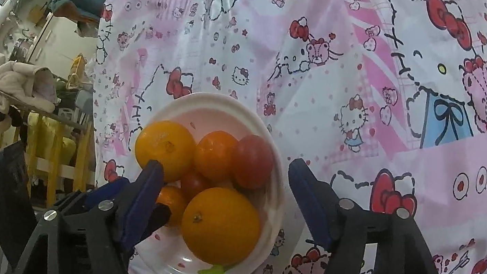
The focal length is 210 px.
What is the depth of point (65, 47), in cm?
183.5
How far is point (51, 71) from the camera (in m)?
1.695
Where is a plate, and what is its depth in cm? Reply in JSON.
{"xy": [204, 114], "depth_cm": 21.3}
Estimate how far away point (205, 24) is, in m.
0.268
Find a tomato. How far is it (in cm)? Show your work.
Position in the image: (252, 154)
Opposite edges: (252, 135), (252, 189)
Size in pixels = 189 - 135 = 54 px
Real size ~ 3.9 cm
Depth = focal length * real size / size in pixels = 210 * 3.9 / 54 = 15.2 cm
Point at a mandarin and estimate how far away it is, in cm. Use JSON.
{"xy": [168, 143], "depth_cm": 18.7}
